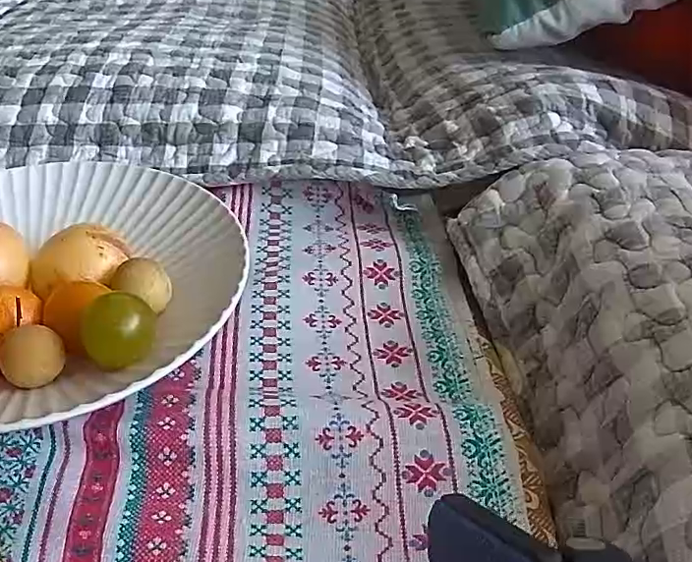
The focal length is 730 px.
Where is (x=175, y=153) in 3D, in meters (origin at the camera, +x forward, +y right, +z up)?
(0.433, -0.102, 0.078)

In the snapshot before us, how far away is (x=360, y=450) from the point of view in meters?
0.273

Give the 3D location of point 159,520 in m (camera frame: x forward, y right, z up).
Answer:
(0.250, -0.066, -0.087)

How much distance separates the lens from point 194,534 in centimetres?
24.4

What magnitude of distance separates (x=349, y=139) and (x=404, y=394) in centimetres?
18.2

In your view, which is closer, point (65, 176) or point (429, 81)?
point (65, 176)

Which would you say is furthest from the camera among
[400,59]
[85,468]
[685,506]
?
[400,59]

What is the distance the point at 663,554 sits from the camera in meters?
0.217

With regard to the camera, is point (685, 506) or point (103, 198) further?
point (103, 198)

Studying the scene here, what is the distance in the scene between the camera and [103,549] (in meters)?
0.233

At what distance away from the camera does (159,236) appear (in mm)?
361

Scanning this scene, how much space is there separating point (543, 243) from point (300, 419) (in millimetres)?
160

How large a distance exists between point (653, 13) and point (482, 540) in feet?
1.667

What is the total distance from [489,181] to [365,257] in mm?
91

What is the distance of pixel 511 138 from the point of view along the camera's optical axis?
42.0cm

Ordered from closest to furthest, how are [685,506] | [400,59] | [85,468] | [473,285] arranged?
1. [685,506]
2. [85,468]
3. [473,285]
4. [400,59]

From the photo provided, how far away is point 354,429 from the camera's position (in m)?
0.278

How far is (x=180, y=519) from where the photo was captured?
0.821ft

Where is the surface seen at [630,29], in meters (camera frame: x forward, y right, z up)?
(0.507, 0.224, 0.189)

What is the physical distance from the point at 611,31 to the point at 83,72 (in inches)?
15.34

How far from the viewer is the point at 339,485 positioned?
266 mm

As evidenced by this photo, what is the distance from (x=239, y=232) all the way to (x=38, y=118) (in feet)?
0.656

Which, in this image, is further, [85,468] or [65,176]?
[65,176]
